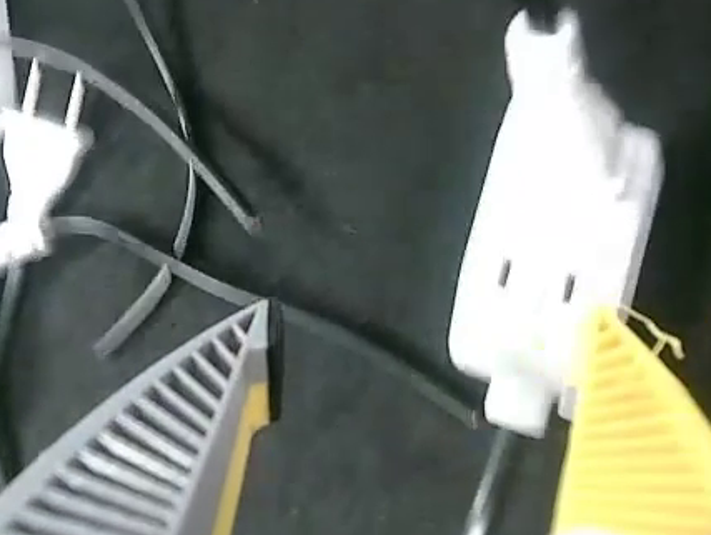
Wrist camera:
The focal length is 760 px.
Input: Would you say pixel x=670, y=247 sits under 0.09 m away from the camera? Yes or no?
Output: no
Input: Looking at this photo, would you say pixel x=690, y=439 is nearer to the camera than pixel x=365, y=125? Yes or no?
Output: yes
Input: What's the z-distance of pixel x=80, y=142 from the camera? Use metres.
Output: 0.210 m
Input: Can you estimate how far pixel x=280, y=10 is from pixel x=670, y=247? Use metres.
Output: 0.108 m
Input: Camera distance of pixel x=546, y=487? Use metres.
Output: 0.160 m
